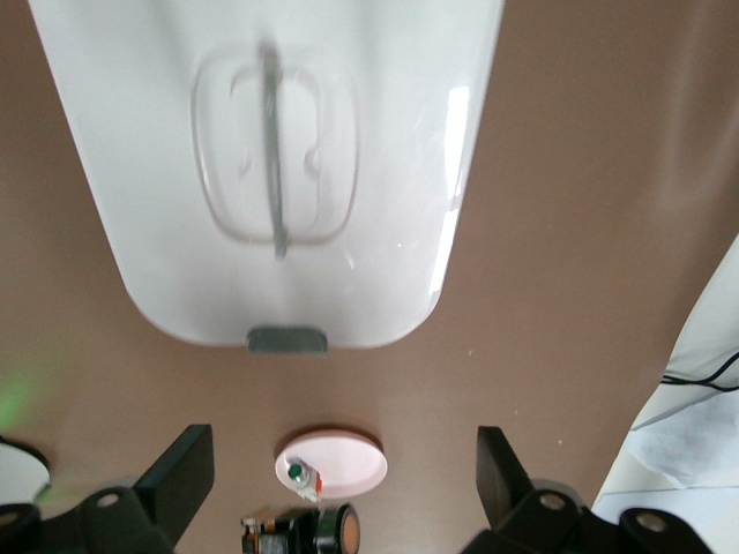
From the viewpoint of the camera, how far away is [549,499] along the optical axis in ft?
0.347

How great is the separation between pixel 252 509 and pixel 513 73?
32.26 inches

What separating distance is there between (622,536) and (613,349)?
582 mm

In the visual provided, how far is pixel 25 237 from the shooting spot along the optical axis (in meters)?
0.459

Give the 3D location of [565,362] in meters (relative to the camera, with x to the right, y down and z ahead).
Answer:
(0.267, 0.113, 0.620)

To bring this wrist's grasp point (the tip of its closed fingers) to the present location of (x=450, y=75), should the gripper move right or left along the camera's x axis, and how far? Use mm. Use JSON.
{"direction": "right", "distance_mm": 53}

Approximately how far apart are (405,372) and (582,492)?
511 millimetres

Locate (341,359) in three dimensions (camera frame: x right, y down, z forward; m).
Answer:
(-0.042, 0.102, 0.592)

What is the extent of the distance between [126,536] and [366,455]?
0.660 meters

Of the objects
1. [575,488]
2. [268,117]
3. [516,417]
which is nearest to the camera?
[268,117]

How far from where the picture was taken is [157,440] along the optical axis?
0.679 metres

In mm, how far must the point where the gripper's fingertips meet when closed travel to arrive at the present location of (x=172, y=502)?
62

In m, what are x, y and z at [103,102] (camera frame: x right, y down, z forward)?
(-0.149, -0.099, 0.245)

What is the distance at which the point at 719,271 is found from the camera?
53.6 cm

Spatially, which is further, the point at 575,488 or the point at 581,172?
the point at 575,488

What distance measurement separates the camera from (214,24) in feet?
0.744

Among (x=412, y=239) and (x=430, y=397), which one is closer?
(x=412, y=239)

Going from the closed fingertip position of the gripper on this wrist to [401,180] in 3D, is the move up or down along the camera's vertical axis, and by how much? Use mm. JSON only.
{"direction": "up", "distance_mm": 125}

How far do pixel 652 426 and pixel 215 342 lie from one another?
28.27 inches

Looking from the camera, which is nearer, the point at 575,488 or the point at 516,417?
the point at 516,417

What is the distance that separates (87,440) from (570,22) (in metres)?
0.810

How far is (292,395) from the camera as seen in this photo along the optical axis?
0.631 metres

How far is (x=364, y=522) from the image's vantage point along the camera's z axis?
0.878 metres

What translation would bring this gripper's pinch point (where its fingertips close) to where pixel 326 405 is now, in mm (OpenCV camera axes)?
(-58, 117, 485)

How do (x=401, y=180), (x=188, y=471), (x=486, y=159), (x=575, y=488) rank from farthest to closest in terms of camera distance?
(x=575, y=488), (x=486, y=159), (x=401, y=180), (x=188, y=471)

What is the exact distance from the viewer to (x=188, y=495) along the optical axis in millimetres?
132

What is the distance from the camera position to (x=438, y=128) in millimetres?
261
